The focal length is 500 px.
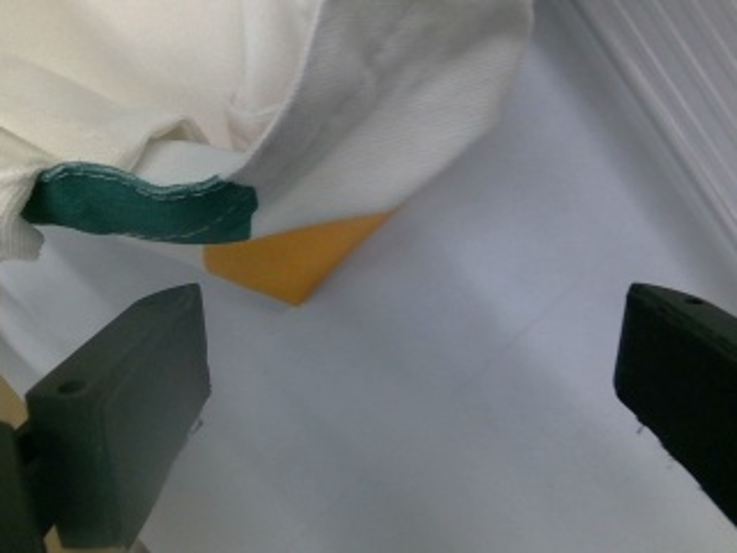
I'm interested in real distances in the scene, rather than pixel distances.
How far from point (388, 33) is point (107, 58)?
13.7 centimetres

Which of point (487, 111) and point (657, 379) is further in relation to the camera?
point (487, 111)

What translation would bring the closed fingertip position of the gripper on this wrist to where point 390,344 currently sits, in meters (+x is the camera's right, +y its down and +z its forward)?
(0.000, 0.019, 0.094)

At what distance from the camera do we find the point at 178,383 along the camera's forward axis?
0.08m

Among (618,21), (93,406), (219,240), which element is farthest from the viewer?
(618,21)

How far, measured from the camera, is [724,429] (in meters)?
0.07

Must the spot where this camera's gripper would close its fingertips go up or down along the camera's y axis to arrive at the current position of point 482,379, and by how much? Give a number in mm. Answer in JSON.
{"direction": "down", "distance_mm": 34}

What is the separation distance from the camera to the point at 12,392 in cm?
22.2

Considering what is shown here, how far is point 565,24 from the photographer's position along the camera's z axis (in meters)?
0.18

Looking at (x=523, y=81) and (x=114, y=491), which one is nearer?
(x=114, y=491)

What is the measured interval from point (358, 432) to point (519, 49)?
0.16 meters

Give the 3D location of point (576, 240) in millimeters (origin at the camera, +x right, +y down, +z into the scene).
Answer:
(81, -14, 194)

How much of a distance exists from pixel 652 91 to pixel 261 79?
142mm

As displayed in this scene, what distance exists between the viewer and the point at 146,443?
7.3cm

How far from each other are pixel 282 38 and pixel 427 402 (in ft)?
0.48

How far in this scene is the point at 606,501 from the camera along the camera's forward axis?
20.9 centimetres

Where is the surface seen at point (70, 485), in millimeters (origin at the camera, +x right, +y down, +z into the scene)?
(-39, 27, 64)

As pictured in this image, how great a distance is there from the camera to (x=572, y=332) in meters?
0.20

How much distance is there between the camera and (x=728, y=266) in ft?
0.63

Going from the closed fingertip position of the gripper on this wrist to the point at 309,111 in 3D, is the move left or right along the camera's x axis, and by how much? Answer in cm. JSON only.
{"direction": "left", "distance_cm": 2.0}

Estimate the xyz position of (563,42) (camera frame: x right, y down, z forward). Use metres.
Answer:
(0.072, -0.086, 0.183)

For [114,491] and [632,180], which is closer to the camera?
[114,491]

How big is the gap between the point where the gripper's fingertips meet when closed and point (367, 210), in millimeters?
38

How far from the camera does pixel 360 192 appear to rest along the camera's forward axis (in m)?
0.14

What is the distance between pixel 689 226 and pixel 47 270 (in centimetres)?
26.0

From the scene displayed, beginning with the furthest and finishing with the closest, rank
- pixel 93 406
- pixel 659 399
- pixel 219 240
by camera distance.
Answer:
pixel 219 240, pixel 659 399, pixel 93 406

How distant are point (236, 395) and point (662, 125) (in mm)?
200
